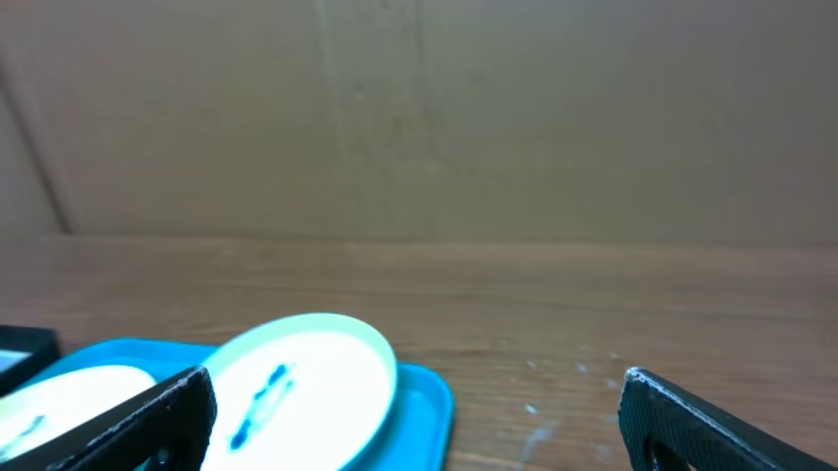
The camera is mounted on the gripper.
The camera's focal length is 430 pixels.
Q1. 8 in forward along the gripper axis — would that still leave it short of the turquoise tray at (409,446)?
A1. Nope

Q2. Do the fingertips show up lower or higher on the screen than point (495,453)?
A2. Higher

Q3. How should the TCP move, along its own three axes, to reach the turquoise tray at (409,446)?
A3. Left by 0.2 in, down by 7.8 in, forward by 5.7 in

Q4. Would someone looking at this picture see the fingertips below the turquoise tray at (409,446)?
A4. Nope

